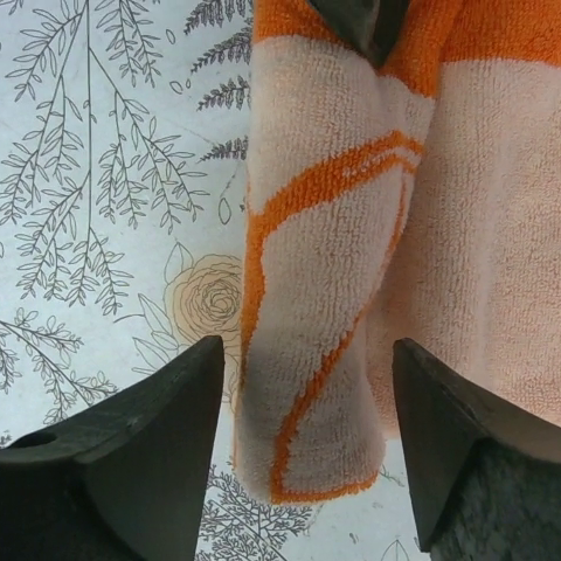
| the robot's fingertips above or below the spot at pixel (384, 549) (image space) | above |
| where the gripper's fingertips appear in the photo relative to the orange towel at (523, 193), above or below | below |
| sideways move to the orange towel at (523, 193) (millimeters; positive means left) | -73 |
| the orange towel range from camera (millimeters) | 171 |
